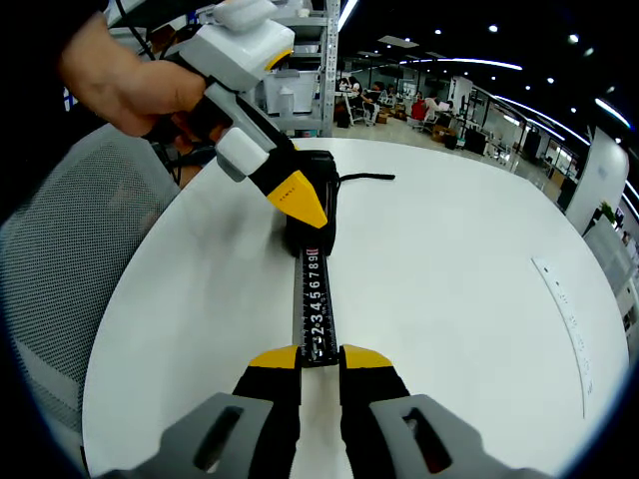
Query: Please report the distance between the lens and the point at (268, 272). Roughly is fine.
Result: approximately 184 mm
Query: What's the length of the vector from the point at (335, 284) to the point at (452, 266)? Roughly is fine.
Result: approximately 129 mm
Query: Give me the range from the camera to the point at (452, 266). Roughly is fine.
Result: approximately 195 mm
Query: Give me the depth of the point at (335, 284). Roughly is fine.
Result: approximately 178 mm
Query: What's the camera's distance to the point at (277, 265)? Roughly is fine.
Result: approximately 190 mm
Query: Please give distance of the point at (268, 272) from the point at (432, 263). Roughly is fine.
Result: approximately 163 mm
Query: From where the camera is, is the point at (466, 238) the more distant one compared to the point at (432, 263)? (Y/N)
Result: Y
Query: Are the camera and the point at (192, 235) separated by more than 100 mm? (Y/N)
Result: Y
